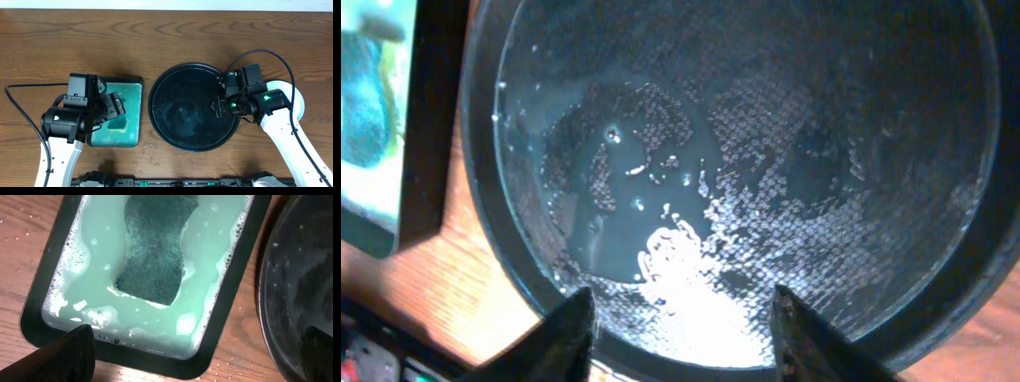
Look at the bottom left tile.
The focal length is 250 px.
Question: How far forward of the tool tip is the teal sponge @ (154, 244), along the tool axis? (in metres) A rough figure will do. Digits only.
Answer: 0.16

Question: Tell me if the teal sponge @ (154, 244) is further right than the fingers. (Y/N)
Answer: N

